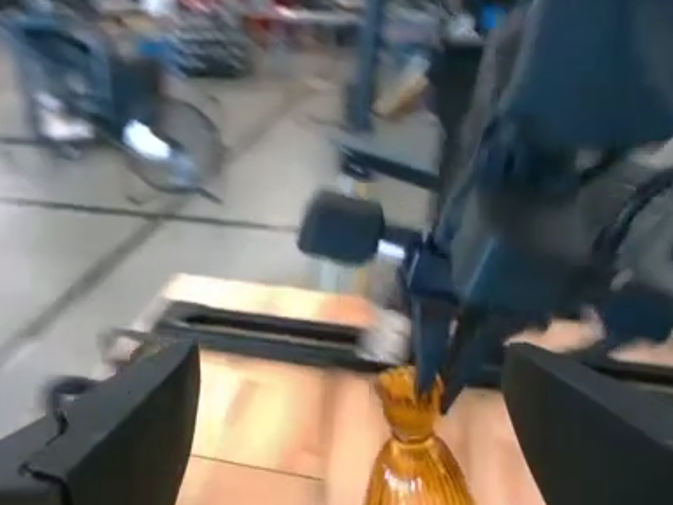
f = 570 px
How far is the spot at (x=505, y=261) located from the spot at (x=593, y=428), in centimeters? 15.7 centimeters
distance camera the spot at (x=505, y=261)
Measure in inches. 9.2 inches
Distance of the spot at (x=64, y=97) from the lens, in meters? 2.976 meters
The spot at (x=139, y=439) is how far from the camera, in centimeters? 7.5 centimeters
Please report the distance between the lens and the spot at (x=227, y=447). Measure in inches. 23.6 inches
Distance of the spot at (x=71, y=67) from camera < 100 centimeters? no
